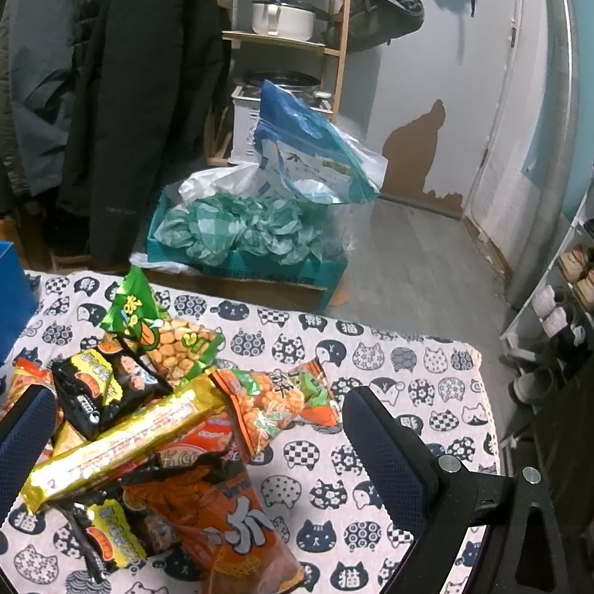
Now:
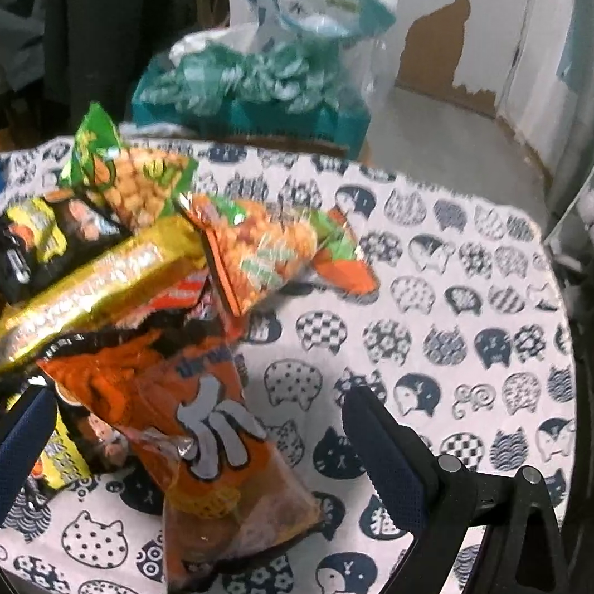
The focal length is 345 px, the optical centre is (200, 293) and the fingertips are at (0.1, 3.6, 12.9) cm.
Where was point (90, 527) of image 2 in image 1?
[143, 592]
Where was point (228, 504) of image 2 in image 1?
[253, 567]
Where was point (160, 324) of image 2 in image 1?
[206, 463]
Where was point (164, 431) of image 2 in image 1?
[219, 528]
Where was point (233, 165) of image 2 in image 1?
[238, 322]
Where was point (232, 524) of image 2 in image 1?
[254, 580]
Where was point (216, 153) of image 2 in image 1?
[225, 310]
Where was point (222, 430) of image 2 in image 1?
[252, 526]
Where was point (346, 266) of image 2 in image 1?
[321, 409]
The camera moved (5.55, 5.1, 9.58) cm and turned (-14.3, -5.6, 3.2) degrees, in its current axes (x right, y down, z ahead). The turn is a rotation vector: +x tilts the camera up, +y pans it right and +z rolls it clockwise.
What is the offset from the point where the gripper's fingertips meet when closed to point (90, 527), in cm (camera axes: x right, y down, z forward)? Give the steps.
Match in image 1: (143, 592)
Lens distortion: too large to triangulate
Estimated depth ≈ 16.9 cm
Right of the camera ≈ -6.8 cm
Down from the camera ≈ 14.5 cm
From the fingertips = (right, down, depth) − fingertips = (-6.8, 14.5, 16.9) − (0.1, 3.6, 12.9) = (-6.9, 10.9, 4.0) cm
Between the fingers? no
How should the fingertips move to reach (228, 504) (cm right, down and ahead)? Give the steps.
Match in image 1: (253, 567)
Lens distortion: too large to triangulate
Estimated depth ≈ 12.6 cm
Right of the camera ≈ 1.2 cm
Down from the camera ≈ 9.0 cm
From the fingertips = (right, down, depth) − fingertips = (1.2, 9.0, 12.6) − (0.1, 3.6, 12.9) = (1.1, 5.4, -0.3) cm
Between the fingers? no
